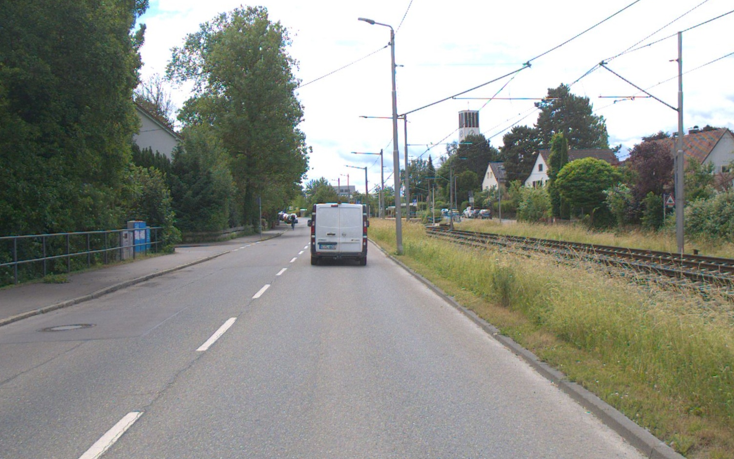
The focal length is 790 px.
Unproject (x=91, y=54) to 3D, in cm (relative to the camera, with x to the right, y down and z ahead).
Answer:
(-655, -396, 1861)

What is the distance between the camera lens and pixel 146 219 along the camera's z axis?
117ft

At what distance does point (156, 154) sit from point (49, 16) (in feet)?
144

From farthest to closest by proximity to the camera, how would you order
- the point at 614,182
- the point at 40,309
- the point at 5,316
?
the point at 614,182, the point at 40,309, the point at 5,316

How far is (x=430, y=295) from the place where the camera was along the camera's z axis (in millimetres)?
16147

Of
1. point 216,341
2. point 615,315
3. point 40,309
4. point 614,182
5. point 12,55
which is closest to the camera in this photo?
point 615,315

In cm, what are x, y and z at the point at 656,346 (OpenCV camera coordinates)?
(253, 97, 694)

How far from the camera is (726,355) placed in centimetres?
633

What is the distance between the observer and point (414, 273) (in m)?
22.0

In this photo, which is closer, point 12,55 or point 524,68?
point 12,55

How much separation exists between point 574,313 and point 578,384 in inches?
81.0

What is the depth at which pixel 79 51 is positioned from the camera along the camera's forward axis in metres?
19.1

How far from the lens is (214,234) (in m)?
54.3

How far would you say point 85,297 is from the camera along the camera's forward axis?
1649cm

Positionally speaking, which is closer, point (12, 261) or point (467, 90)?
point (12, 261)

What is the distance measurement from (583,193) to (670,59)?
3611cm

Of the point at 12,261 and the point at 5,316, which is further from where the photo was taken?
the point at 12,261

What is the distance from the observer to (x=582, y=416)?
247 inches

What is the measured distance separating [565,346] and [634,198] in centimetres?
5042

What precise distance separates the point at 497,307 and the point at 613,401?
6.21 m

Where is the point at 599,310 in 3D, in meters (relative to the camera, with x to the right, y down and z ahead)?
(2.65, 0.88, 9.05)

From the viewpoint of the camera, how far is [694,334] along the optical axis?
6919 mm

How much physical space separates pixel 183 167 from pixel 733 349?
51123 mm
